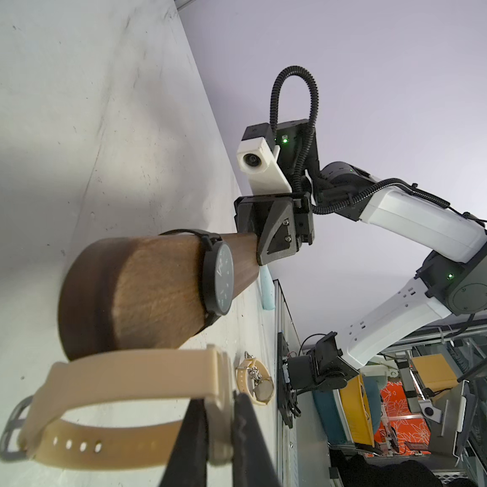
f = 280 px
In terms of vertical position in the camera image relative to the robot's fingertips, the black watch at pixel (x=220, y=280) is further up.
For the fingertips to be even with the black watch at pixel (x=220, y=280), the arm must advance 82 millimeters.
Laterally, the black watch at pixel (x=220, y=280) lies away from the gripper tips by 1 millimeter left.
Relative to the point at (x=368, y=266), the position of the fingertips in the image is lower.
